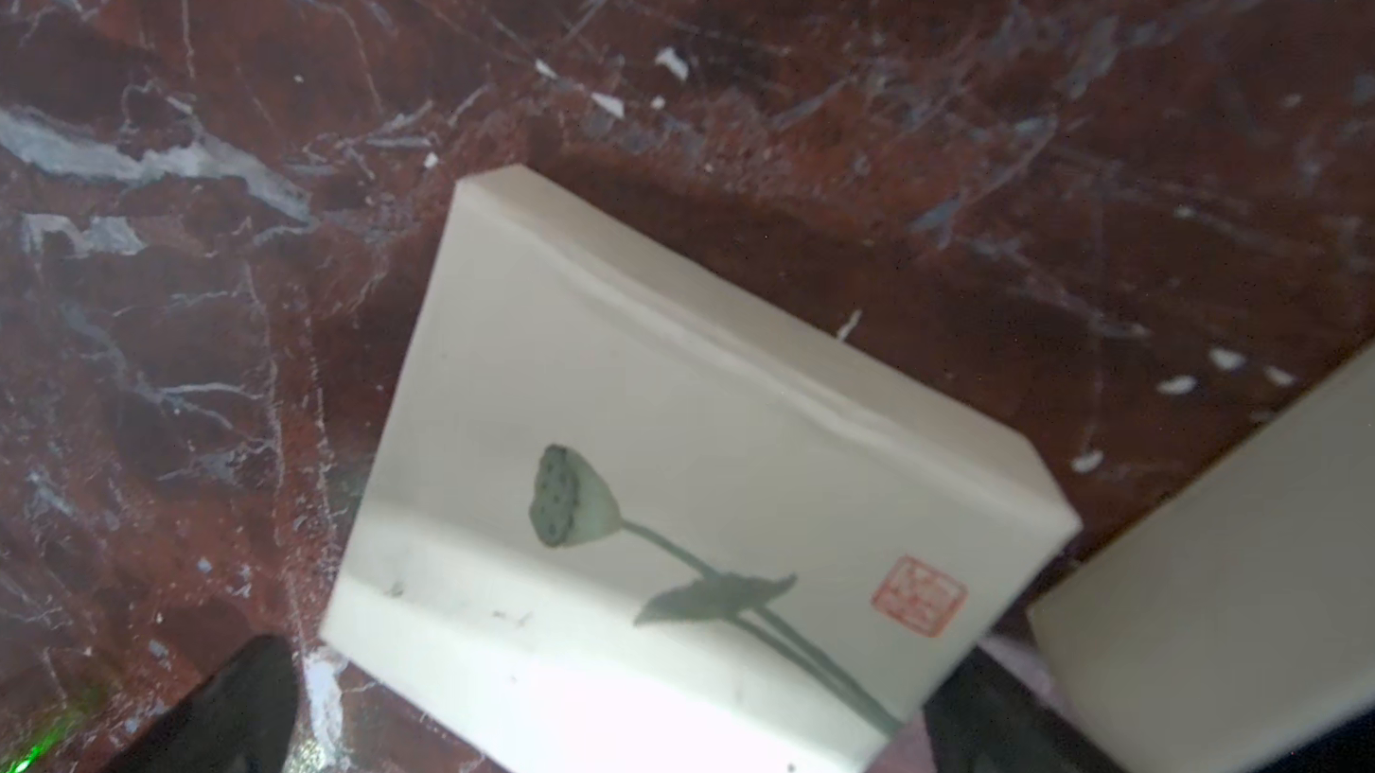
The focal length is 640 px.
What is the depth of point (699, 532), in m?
0.09
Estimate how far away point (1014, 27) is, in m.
0.08
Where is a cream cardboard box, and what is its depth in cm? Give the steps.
Position in the image: (692, 543)
Edges: (391, 411), (924, 698)
Span in pixels = √((924 − 391)² + (698 − 411)²) = 605 px
Physical span ≈ 8.6 cm
Distance from the camera = focal length × physical span / span in pixels = 640 × 8.6 / 605 = 9.1 cm
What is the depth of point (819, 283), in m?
0.10
